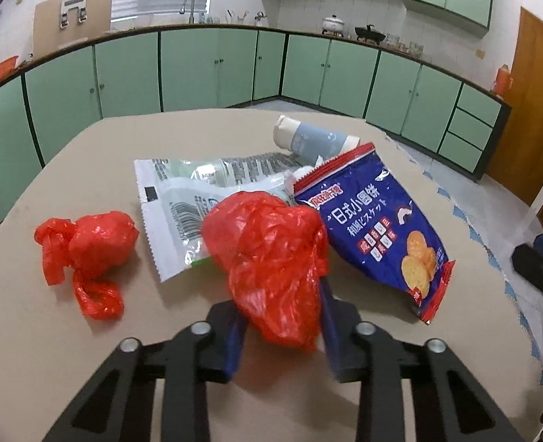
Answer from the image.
**whether the spot at (x=427, y=141) is farther from the viewer than the spot at (x=412, y=242)
Reply YES or NO.**
YES

**how far away is the spot at (x=451, y=163) from the camera in this shot**
5.3 ft

**What depth does the camera see the spot at (x=304, y=252) at?**
0.3 ft

**Find the distance between the spot at (x=160, y=185) and the camera.**
0.5 ft

**distance from camera to the spot at (x=168, y=101)?**
4.7 ft

**How far is the spot at (x=281, y=108) from me, looking through this camera?**
7.0 ft

**Kindly provide the distance between the spot at (x=168, y=101) and the spot at (x=427, y=141).**
6.8 ft

